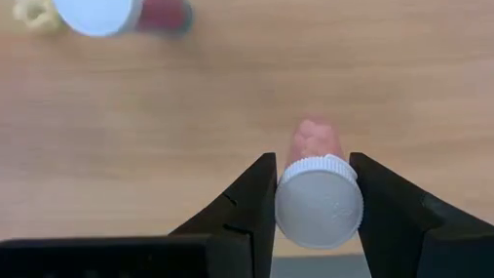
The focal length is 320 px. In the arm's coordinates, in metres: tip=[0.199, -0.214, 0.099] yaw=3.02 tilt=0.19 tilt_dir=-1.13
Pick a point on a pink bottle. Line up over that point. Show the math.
Pink bottle: pixel (317, 198)
Where the gripper would land: (322, 172)
Gap right in the picture ≈ -0.002 m
Gap up in the picture ≈ -0.001 m
Picture right, in the arm's axes = (cos(yaw), sin(yaw)) = (cos(3.02), sin(3.02)) = (-0.993, 0.121)
Picture up, in the arm's axes = (-sin(yaw), cos(yaw)) = (-0.121, -0.993)
Move = gap right * picture right + gap up * picture up = -0.002 * (-0.993, 0.121) + (-0.001) * (-0.121, -0.993) = (0.002, 0.001) m
New position = tip + move = (0.199, -0.214) + (0.002, 0.001) = (0.201, -0.213) m
Distance to move = sqrt(0.002^2 + 0.001^2) = 0.002 m
Lined up before the move (within 0.02 m)? 0.002 < 0.02, so yes
